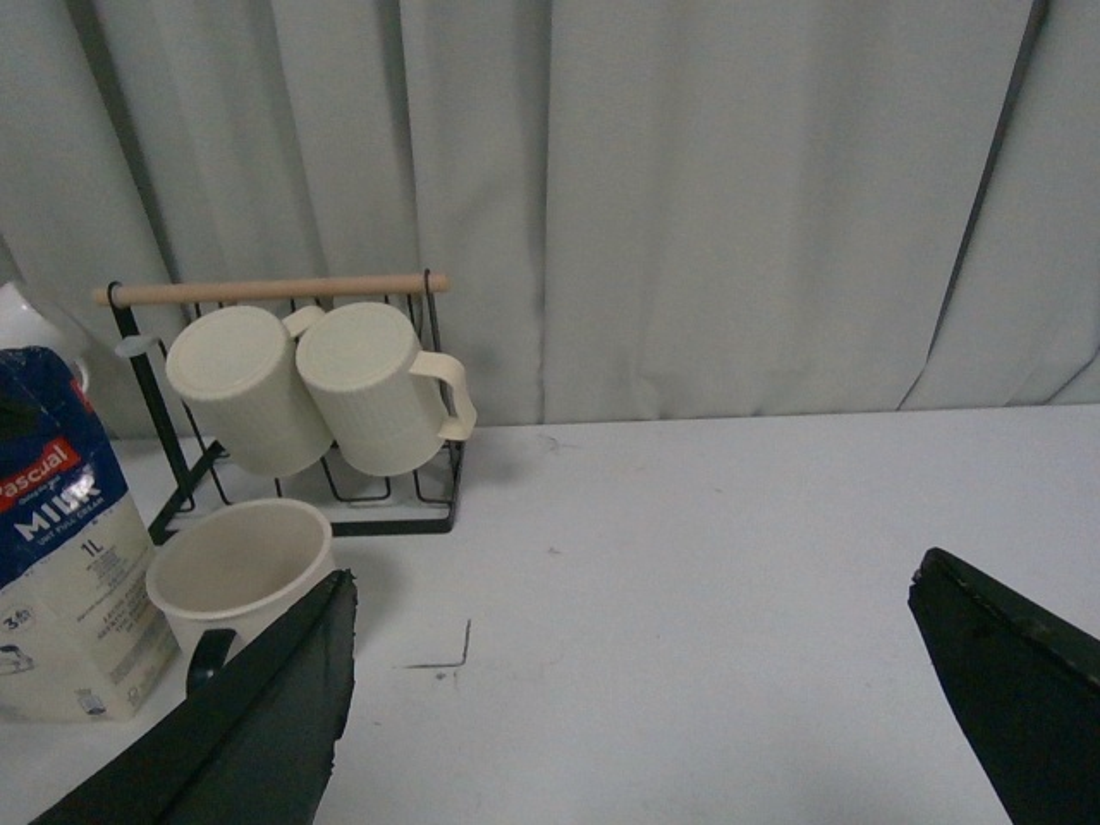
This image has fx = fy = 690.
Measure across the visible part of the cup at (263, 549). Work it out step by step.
Actual size ≈ 9.4 cm
Edge pixels: (168, 623), (316, 509)
Apparent size = √((316 − 168)² + (623 − 509)²) = 187 px
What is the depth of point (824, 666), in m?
0.398
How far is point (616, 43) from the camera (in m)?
0.428
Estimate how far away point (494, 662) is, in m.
0.405
